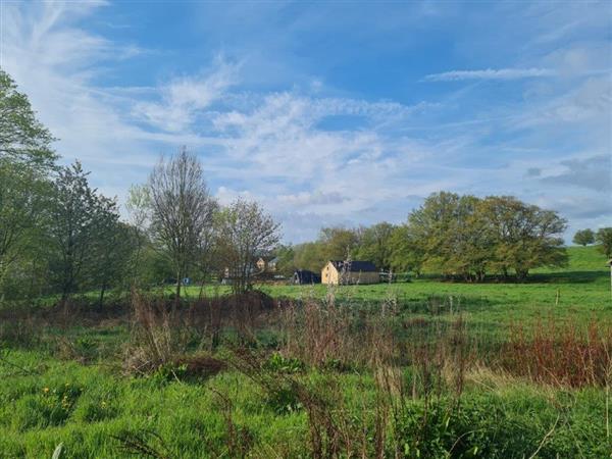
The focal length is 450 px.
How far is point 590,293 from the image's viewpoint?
34.8 meters

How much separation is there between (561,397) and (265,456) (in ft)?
14.3

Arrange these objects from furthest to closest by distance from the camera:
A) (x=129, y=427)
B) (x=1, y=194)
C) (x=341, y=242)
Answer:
(x=341, y=242)
(x=1, y=194)
(x=129, y=427)

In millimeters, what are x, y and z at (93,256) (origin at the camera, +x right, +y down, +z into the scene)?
(-9686, 1231, 20469)

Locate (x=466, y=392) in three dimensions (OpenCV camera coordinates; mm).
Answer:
(2146, 2174, 6004)

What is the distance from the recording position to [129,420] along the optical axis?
188 inches

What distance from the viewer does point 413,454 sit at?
3.36 metres

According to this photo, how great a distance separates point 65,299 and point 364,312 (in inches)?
591

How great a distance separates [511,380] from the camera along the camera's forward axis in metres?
6.75

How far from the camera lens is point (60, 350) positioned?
30.8 feet

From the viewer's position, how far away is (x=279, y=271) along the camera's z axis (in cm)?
2264

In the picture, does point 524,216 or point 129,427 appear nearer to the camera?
point 129,427

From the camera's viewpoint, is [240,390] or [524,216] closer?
[240,390]

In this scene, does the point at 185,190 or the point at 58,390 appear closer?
the point at 58,390

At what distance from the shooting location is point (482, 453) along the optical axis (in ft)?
12.0

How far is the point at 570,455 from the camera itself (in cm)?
372

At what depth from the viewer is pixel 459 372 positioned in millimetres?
3590

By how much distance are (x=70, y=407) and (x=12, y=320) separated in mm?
8543

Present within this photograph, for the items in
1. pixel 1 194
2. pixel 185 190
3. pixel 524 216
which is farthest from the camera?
pixel 524 216

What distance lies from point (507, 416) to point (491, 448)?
100 cm

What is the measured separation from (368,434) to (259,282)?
18.5m

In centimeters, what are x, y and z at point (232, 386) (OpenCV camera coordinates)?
(-104, 220, 632)

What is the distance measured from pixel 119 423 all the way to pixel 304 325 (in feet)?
15.7
